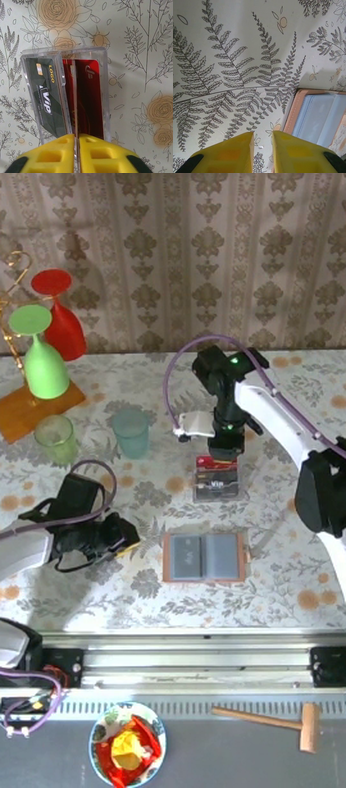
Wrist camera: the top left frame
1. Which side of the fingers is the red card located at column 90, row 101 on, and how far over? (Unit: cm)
Best guess: 1.2 centimeters right.
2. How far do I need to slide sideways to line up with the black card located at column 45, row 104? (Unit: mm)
Just about 32 millimeters left.
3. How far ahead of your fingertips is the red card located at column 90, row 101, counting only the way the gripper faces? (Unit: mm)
Around 29 millimeters to go.
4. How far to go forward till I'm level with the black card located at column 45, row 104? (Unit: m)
0.057 meters.
